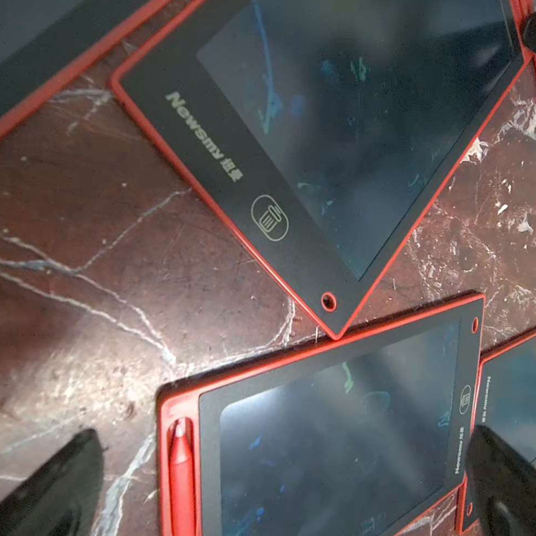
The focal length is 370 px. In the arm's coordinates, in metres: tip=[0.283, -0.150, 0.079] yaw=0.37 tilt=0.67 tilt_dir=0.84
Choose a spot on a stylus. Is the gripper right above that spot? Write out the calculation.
Stylus: at (180, 464)
Going straight down, the gripper lands at: (193, 345)
Error right in the image ~ -0.008 m
Error up in the image ~ -0.044 m
Image right, in the arm's axes = (cos(yaw), sin(yaw)) = (cos(0.37), sin(0.37)) = (0.932, 0.362)
Image up, in the arm's axes = (-sin(yaw), cos(yaw)) = (-0.362, 0.932)
Move = error right * image right + error up * image up = -0.008 * (0.932, 0.362) + (-0.044) * (-0.362, 0.932) = (0.008, -0.044) m
Target = tip + move = (0.283, -0.150) + (0.008, -0.044) = (0.291, -0.194) m
Length of the move = sqrt(0.008**2 + (-0.044)**2) = 0.045 m
Lined up (within 0.02 m)? 0.045 >= 0.02, so no
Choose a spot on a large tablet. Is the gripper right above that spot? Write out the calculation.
Large tablet: at (315, 93)
Going straight down, the gripper lands at: (193, 345)
Error right in the image ~ 0.055 m
Error up in the image ~ 0.093 m
Image right, in the arm's axes = (cos(yaw), sin(yaw)) = (cos(0.37), sin(0.37)) = (0.932, 0.362)
Image up, in the arm's axes = (-sin(yaw), cos(yaw)) = (-0.362, 0.932)
Move = error right * image right + error up * image up = 0.055 * (0.932, 0.362) + 0.093 * (-0.362, 0.932) = (0.018, 0.107) m
Target = tip + move = (0.283, -0.150) + (0.018, 0.107) = (0.301, -0.043) m
Length of the move = sqrt(0.018**2 + 0.107**2) = 0.109 m
Lined up (within 0.02 m)? 0.109 >= 0.02, so no
